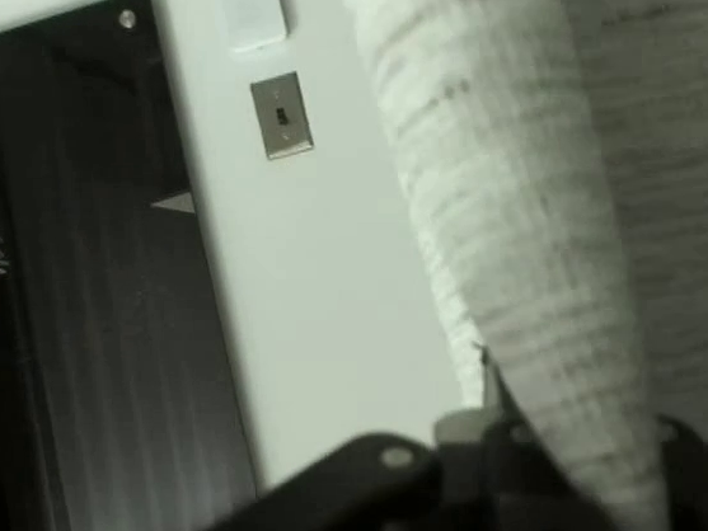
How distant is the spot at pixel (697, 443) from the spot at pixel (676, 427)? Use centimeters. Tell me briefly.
Roughly 0.4 cm.
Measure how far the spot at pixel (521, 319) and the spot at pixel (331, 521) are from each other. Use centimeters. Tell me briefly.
~3.7 cm
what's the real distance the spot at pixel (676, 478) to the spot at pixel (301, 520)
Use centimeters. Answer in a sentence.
My estimate is 4.7 cm.
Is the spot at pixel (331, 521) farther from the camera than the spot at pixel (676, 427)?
No.
